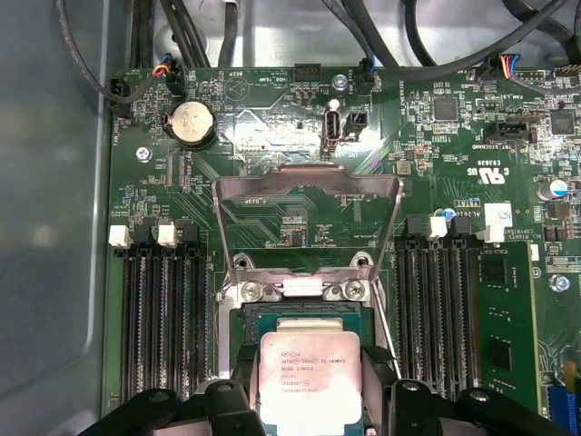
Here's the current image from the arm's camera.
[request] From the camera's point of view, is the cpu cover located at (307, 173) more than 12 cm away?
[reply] yes
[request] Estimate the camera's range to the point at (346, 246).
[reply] roughly 16.8 cm
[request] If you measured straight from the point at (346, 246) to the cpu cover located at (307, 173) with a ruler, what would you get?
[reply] roughly 3.9 cm
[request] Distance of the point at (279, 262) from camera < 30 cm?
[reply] yes
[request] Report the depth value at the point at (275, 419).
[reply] roughly 15.3 cm
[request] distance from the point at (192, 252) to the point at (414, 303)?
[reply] roughly 10.3 cm
